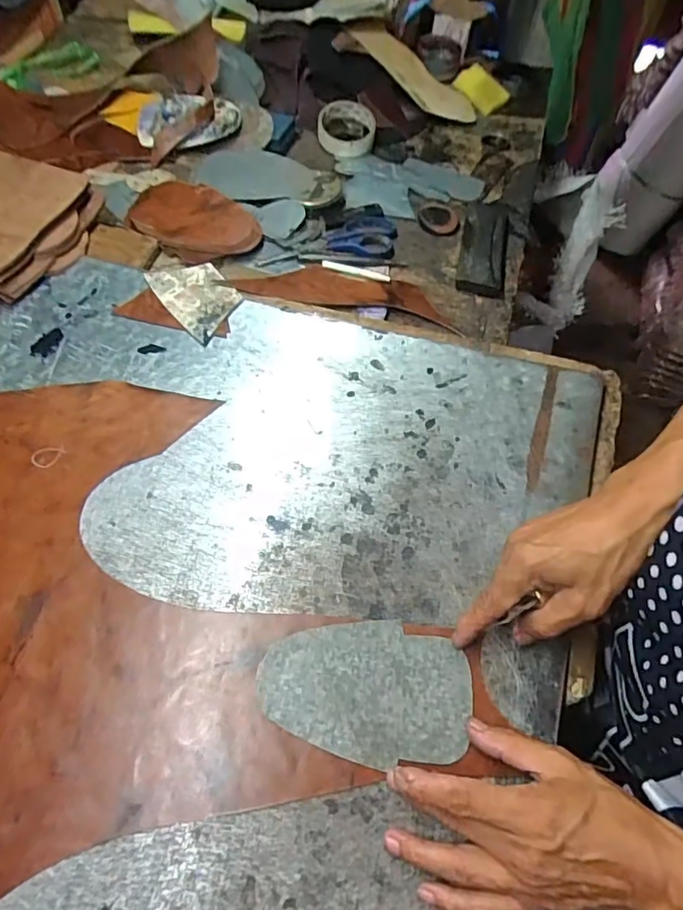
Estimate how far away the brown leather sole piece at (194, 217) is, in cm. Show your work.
Edges: (147, 189), (251, 251)
True size ≈ 15.1 cm
Apparent size = sqrt((251 - 147)^2 + (251 - 189)^2) = 121 px
Focal length ≈ 550 px
Distance from the camera = focal length * true size / apparent size = 550 * 15.1 / 121 = 68.6 cm
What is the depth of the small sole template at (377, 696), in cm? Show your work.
Edges: (258, 696), (473, 696)
True size ≈ 15.6 cm
Apparent size = 473 - 258 = 215 px
Distance from the camera = focal length * true size / apparent size = 550 * 15.6 / 215 = 39.9 cm
